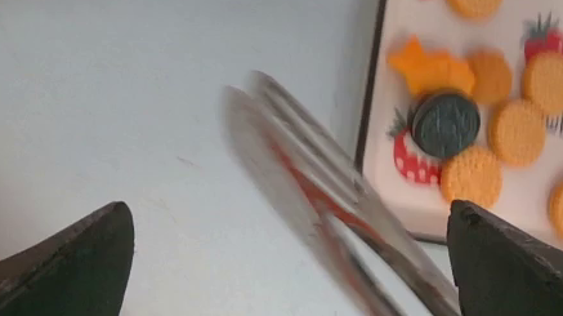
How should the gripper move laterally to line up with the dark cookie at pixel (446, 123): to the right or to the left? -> right
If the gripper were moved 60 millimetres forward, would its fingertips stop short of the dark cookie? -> yes
